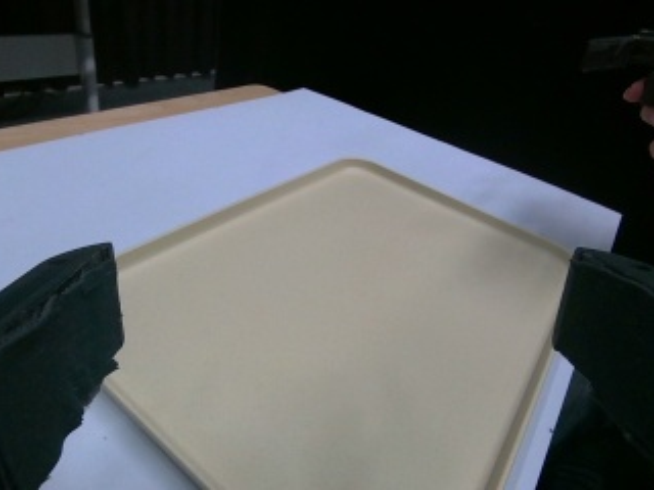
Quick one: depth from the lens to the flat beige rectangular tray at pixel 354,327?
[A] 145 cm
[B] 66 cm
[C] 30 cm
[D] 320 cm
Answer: [C]
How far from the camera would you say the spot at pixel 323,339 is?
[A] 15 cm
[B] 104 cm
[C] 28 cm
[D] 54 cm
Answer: [C]
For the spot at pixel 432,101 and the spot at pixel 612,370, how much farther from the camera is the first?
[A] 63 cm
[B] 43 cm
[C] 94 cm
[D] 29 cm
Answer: [C]
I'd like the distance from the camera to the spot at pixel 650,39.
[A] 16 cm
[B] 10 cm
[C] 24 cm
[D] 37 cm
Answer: [D]
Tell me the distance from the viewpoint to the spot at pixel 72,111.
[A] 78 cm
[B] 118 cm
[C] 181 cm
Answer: [C]
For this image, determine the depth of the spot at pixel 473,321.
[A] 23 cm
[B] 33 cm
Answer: [B]
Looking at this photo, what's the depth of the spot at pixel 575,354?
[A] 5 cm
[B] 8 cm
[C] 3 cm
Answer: [B]
